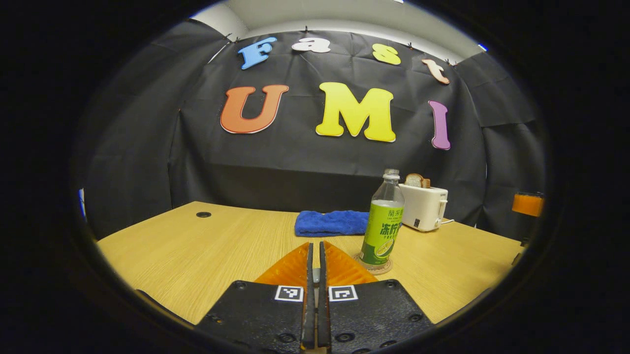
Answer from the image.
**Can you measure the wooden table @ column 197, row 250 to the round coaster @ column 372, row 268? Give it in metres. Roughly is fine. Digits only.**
0.34

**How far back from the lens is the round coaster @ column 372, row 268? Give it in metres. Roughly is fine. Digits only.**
0.23

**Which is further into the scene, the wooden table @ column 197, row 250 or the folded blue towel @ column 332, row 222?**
folded blue towel

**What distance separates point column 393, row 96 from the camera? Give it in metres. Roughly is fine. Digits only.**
0.57

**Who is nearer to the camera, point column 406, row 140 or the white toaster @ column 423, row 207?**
white toaster @ column 423, row 207

